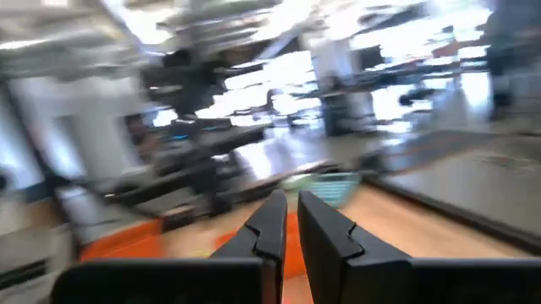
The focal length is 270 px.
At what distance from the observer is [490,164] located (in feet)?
7.841

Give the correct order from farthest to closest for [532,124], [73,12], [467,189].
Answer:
[73,12] → [532,124] → [467,189]

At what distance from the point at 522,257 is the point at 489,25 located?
3.608 metres

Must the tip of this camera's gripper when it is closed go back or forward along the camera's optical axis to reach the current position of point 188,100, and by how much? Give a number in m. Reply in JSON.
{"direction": "forward", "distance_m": 0.431}

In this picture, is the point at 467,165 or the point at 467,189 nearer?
the point at 467,189

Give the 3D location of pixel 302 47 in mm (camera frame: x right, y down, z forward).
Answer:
(442, -1430, 3691)

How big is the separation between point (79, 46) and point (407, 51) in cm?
391.2

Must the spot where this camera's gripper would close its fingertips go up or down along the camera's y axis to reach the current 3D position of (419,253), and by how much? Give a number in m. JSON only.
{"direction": "down", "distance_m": 0.128}

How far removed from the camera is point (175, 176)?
3.218 feet

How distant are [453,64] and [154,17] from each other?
360.3 cm

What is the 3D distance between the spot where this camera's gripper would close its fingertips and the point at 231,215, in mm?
639

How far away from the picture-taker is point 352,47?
3.724m

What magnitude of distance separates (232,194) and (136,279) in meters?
0.740

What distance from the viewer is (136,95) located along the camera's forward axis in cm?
329.2

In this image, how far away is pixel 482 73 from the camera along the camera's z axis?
3.035 metres

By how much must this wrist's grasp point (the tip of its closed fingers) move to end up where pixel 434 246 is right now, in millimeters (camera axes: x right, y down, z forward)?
(236, 119, 299)

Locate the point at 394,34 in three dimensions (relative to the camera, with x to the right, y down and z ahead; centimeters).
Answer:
(162.0, -155.3, 353.7)

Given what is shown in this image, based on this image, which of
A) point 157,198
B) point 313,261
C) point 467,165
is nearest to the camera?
point 313,261

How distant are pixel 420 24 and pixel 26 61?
14.807 feet

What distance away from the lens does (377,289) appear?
4.9 centimetres

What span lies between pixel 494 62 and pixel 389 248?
12.693ft

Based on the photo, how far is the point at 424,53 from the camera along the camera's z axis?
339.5 cm

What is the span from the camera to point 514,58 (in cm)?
280.0

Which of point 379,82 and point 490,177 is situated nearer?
point 490,177

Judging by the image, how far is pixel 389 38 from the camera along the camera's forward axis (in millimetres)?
3571

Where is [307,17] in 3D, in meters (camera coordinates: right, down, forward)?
(0.505, -1.820, 3.642)
